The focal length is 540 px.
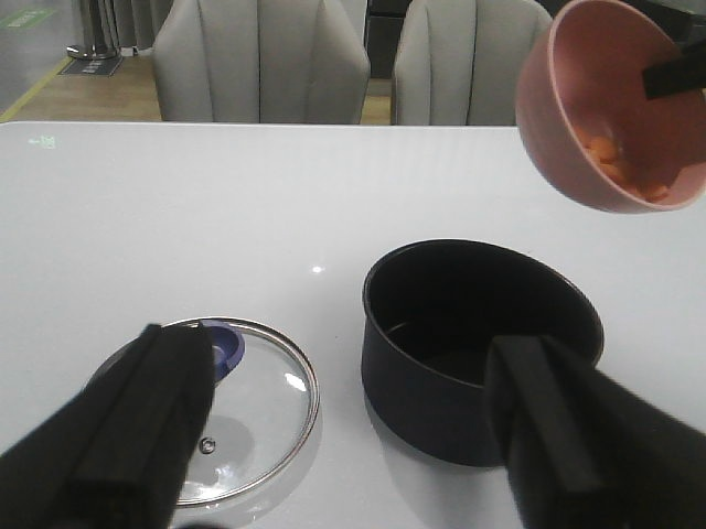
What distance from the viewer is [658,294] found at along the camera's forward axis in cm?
56.4

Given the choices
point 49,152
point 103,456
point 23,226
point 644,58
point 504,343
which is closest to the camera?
point 103,456

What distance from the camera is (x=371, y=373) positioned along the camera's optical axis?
1.296 ft

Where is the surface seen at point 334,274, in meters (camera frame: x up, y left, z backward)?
(-0.036, 0.020, -0.554)

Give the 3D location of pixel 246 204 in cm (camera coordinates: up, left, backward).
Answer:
(4.4, 13.2, -66.5)

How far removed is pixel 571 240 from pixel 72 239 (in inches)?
22.14

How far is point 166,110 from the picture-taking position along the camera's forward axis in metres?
1.205

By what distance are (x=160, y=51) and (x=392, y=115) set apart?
20.75 inches

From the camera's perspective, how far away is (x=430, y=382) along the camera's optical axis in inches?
13.21

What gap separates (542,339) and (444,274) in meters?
0.371

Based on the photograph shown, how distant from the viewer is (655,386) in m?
0.445

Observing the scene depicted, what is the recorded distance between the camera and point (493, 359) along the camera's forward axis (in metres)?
0.104

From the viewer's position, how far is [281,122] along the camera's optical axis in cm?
134.1

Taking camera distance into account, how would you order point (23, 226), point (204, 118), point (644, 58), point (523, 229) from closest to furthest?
1. point (644, 58)
2. point (23, 226)
3. point (523, 229)
4. point (204, 118)

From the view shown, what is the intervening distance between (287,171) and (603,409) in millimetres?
694

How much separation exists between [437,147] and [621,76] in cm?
51.9

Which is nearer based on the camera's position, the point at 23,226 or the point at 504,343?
the point at 504,343

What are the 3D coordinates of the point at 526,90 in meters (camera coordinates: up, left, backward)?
(0.081, -0.094, -0.295)

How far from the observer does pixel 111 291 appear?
50.9 cm

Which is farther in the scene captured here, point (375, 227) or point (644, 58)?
point (375, 227)

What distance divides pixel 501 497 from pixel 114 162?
2.035ft

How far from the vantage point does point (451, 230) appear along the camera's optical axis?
650 mm

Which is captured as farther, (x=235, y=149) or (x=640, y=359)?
(x=235, y=149)
